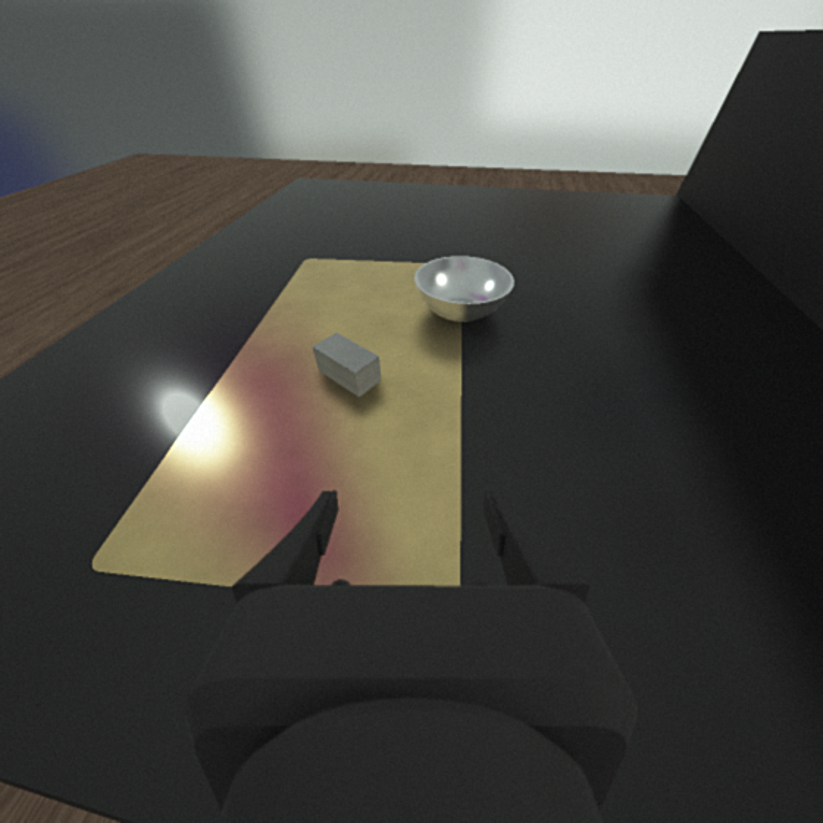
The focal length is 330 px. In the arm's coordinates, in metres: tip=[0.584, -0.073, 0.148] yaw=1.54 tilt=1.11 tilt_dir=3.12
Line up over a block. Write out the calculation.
Block: at (347, 363)
Where the gripper would land, going straight down: (412, 584)
Error right in the image ≈ -0.068 m
Error up in the image ≈ 0.203 m
Image right, in the arm's axes = (cos(yaw), sin(yaw)) = (cos(1.54), sin(1.54)) = (0.031, 1.000)
Image up, in the arm's axes = (-sin(yaw), cos(yaw)) = (-1.000, 0.031)
Move = error right × image right + error up × image up = -0.068 × (0.031, 1.000) + 0.203 × (-1.000, 0.031) = (-0.205, -0.062) m
New position = tip + move = (0.584, -0.073) + (-0.205, -0.062) = (0.379, -0.135) m
Length of the move = √((-0.205)² + (-0.062)²) = 0.214 m
Already lined up (within 0.02 m)? 0.214 ≥ 0.02, so no
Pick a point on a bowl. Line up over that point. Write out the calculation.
Bowl: at (463, 287)
Where the gripper would land, going straight down: (412, 584)
Error right in the image ≈ 0.076 m
Error up in the image ≈ 0.409 m
Image right, in the arm's axes = (cos(yaw), sin(yaw)) = (cos(1.54), sin(1.54)) = (0.031, 1.000)
Image up, in the arm's axes = (-sin(yaw), cos(yaw)) = (-1.000, 0.031)
Move = error right × image right + error up × image up = 0.076 × (0.031, 1.000) + 0.409 × (-1.000, 0.031) = (-0.407, 0.089) m
New position = tip + move = (0.584, -0.073) + (-0.407, 0.089) = (0.177, 0.016) m
Length of the move = √((-0.407)² + 0.089²) = 0.417 m
Already lined up (within 0.02 m)? 0.417 ≥ 0.02, so no
